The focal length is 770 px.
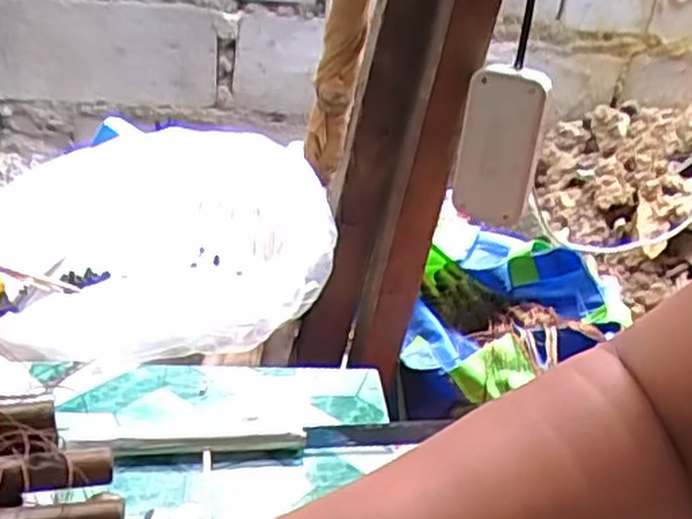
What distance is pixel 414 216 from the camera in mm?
648

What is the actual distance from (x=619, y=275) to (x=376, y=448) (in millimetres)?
1146

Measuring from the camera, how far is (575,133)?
5.318ft

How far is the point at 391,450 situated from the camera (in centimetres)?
41.6

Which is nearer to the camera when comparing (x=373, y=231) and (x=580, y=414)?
(x=580, y=414)

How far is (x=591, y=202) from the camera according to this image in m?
1.525

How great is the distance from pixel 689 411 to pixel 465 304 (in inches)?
21.81

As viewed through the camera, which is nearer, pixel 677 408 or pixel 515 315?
pixel 677 408

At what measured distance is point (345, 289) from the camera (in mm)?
700

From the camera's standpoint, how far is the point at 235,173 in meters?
0.761

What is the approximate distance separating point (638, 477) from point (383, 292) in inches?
16.42

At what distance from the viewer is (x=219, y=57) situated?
5.746 feet

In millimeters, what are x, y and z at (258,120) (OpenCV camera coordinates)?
(-197, -313, 1738)

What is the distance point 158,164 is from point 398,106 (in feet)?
0.845

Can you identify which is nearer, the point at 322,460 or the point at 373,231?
the point at 322,460

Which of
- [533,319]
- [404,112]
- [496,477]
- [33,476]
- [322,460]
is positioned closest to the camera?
[496,477]

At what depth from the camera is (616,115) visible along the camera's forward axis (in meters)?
1.661

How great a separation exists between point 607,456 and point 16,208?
0.635 metres

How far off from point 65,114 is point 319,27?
2.033 ft

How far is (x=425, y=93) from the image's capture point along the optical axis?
0.608m

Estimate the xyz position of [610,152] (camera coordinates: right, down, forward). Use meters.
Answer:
(0.552, -0.224, 1.606)

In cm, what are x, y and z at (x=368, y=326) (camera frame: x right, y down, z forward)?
(2.0, 6.1, 70.5)

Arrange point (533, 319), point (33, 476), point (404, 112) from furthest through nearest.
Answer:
point (533, 319), point (404, 112), point (33, 476)
